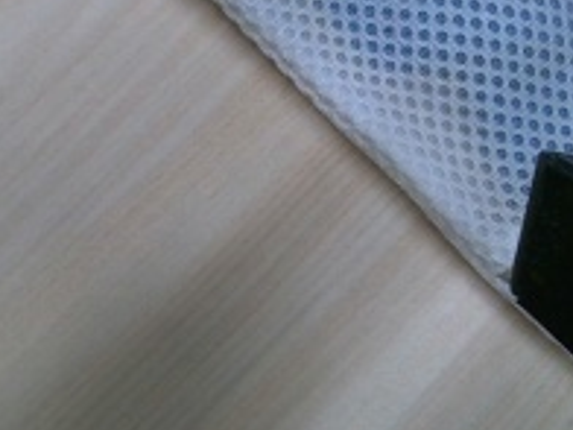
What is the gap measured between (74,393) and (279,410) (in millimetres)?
46

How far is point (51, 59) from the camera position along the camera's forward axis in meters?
0.150

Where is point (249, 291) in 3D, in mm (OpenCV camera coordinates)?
(-9, 18, 150)

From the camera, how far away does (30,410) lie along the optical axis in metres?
0.136

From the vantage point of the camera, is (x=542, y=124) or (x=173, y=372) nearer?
(x=173, y=372)

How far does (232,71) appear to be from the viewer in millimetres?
158

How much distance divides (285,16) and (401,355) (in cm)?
8.5

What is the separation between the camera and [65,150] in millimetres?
147

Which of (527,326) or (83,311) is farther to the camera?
(527,326)

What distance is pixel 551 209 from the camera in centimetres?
9.5

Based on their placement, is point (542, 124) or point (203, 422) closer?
point (203, 422)

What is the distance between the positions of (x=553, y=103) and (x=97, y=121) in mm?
111

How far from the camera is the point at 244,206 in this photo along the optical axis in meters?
0.153

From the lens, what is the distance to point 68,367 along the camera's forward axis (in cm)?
13.9

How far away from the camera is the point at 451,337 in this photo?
0.158 meters

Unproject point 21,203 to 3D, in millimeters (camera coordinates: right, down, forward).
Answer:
(-63, -3, 143)

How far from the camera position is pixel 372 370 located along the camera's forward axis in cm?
15.3

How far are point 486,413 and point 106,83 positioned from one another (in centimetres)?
11.8

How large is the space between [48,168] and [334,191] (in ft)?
0.228

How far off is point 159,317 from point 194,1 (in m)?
0.080

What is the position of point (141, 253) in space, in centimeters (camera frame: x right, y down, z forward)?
(-3.4, 0.9, 14.7)
